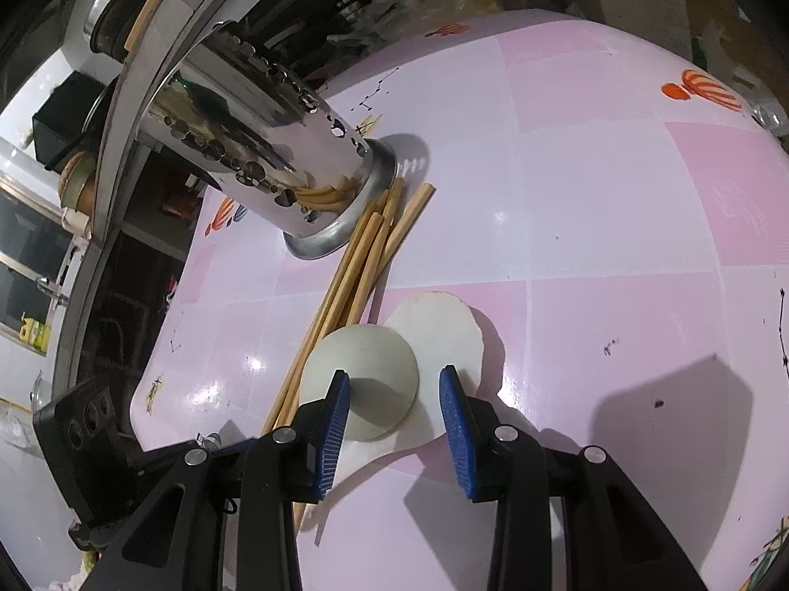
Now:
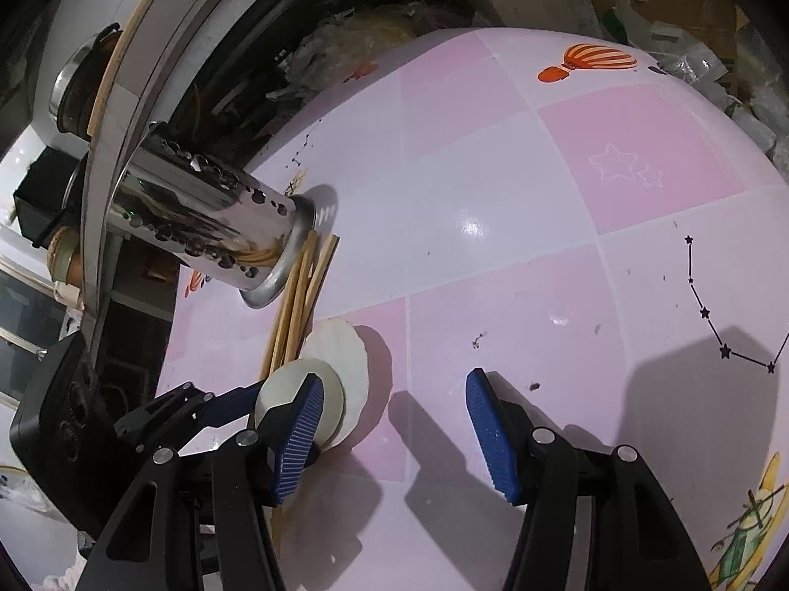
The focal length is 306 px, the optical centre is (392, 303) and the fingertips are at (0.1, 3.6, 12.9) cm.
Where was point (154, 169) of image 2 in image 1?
[214, 72]
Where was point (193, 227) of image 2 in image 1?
[247, 150]
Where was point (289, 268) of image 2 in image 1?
[356, 219]
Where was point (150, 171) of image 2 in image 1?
[208, 73]
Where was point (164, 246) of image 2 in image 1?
[207, 168]
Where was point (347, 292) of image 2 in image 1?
[437, 259]
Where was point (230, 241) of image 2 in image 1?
[288, 173]
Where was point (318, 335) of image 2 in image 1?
[411, 306]
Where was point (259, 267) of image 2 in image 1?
[321, 211]
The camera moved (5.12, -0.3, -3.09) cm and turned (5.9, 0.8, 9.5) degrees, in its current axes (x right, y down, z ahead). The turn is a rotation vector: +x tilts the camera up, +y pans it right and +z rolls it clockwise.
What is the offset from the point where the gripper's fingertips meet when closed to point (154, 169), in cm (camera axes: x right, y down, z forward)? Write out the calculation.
Same point in image 1: (214, 72)
Lens distortion: too large to triangulate
Depth by eye ≈ 14.6 cm
Right of the camera ≈ -16.2 cm
Down from the camera ≈ -9.1 cm
From the fingertips = (right, down, depth) - fingertips = (-16.2, -9.1, 14.6) - (0.1, 3.6, 12.9) = (-16.3, -12.7, 1.7) cm
Between the fingers? no
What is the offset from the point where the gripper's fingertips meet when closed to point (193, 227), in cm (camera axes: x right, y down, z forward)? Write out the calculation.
Same point in image 1: (247, 150)
Lens distortion: too large to triangulate
Depth by eye ≈ 18.3 cm
Right of the camera ≈ -14.5 cm
Down from the camera ≈ -5.6 cm
From the fingertips = (right, down, depth) - fingertips = (-14.5, -5.6, 18.3) - (0.1, 3.6, 12.9) = (-14.6, -9.2, 5.4) cm
Between the fingers? no
